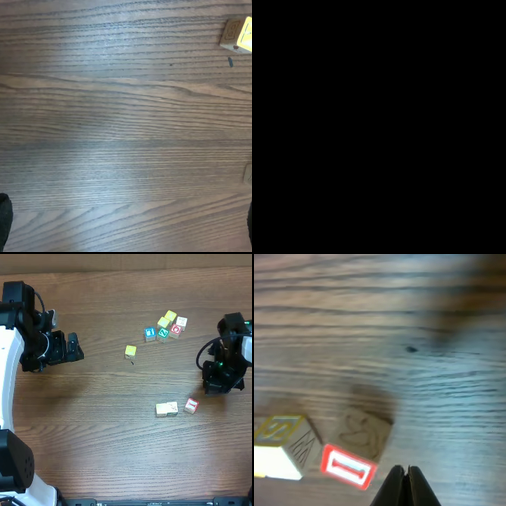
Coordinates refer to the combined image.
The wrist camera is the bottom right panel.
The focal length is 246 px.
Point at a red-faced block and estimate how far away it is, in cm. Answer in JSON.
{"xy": [349, 467], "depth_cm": 13.1}
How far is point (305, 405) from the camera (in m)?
0.157
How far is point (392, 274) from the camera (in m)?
0.096
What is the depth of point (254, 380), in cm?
15.5
